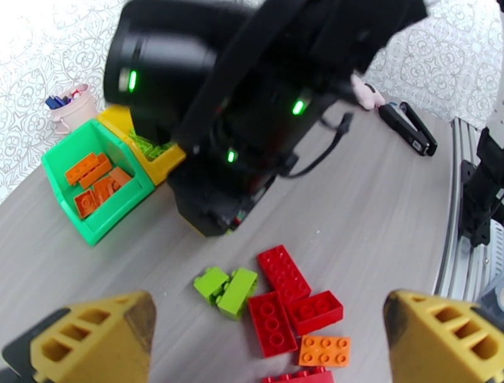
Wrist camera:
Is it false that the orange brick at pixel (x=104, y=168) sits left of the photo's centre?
no

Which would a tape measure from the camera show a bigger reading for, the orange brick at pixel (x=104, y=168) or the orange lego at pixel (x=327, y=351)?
the orange brick

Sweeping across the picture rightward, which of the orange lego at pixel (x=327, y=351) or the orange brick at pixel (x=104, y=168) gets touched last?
the orange lego

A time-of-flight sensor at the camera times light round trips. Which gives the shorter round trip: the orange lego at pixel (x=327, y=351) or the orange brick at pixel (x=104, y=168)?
the orange lego

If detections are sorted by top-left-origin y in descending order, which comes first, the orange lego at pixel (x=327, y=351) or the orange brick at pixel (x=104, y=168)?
the orange lego

